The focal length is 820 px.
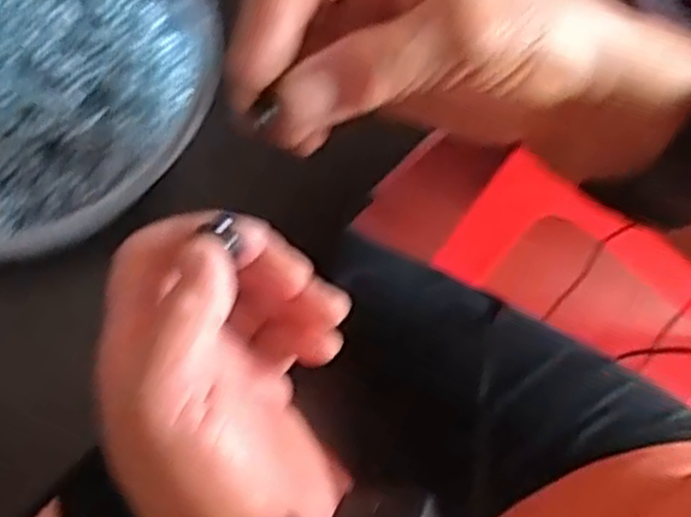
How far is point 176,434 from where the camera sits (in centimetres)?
21.9

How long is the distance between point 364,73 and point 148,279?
9.2cm

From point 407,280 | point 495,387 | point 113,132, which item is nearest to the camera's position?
point 113,132

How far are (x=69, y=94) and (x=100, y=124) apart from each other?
20 mm

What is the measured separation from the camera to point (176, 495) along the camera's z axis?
0.218m

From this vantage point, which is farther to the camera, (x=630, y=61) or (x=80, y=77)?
(x=80, y=77)

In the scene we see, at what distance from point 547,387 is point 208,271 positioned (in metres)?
0.322

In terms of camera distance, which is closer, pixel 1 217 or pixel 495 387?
pixel 1 217

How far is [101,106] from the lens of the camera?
13.77 inches

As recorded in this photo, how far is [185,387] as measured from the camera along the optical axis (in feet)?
0.734

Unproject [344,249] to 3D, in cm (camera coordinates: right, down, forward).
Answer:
(-0.2, -0.6, 58.0)

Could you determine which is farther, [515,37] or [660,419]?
[660,419]

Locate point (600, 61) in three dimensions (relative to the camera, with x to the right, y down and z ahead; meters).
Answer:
(0.080, -0.063, 0.283)

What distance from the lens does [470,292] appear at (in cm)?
57.5

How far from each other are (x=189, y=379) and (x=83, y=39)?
0.204 metres

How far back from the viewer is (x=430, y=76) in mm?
257

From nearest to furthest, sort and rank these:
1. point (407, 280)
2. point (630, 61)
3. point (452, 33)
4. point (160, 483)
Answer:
point (160, 483)
point (452, 33)
point (630, 61)
point (407, 280)

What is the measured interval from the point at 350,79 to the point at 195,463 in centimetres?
12.4

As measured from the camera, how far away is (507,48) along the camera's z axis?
0.856 feet

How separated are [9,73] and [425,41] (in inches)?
7.65

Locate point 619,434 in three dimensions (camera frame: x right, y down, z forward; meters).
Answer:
(0.157, 0.104, 0.493)

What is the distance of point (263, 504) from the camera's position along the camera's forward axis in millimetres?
229

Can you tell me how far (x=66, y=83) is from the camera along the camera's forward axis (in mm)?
352
